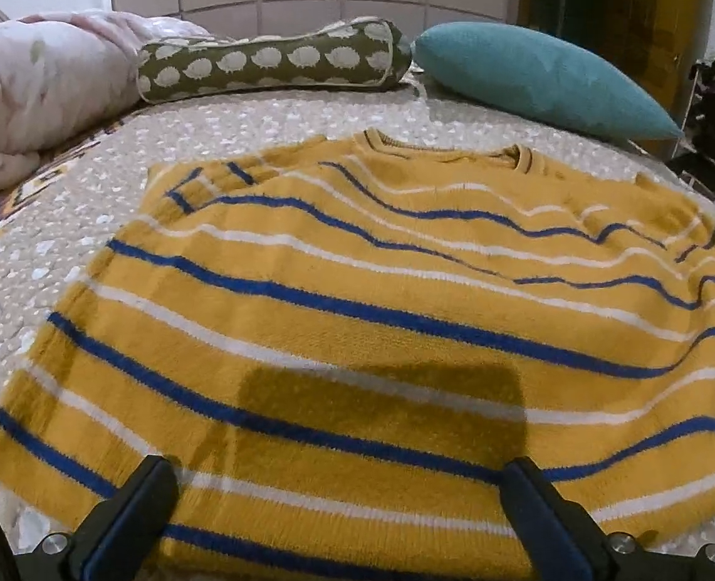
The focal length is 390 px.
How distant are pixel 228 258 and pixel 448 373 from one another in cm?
8.7

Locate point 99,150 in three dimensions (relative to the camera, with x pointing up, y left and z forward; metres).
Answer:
(0.178, 0.295, 0.359)

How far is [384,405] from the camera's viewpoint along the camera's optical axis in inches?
4.18

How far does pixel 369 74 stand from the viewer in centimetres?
48.2

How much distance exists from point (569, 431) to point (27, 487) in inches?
6.91

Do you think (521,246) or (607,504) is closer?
(607,504)

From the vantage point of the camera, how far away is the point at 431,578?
81 millimetres

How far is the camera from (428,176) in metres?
0.213

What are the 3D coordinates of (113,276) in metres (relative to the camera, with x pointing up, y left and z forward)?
(0.009, 0.094, 0.128)

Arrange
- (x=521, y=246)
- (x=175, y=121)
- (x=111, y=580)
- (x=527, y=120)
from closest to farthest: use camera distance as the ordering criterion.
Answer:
(x=111, y=580), (x=521, y=246), (x=175, y=121), (x=527, y=120)

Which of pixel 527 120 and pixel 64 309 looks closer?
pixel 64 309

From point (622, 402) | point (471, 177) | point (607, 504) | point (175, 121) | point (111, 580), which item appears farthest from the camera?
point (175, 121)

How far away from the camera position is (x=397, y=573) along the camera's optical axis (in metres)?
0.080

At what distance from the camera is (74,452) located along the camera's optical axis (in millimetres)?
85

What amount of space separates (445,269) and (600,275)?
7.4 cm

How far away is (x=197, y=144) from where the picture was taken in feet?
1.116

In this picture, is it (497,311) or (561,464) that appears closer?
(561,464)

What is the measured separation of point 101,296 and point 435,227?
0.474 ft

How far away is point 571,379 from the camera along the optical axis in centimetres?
11.3

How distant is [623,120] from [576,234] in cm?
45.3

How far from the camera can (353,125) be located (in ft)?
1.264

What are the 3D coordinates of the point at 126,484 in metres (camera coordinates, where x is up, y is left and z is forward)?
(-0.047, 0.059, 0.076)

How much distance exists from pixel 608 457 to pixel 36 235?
1.176ft
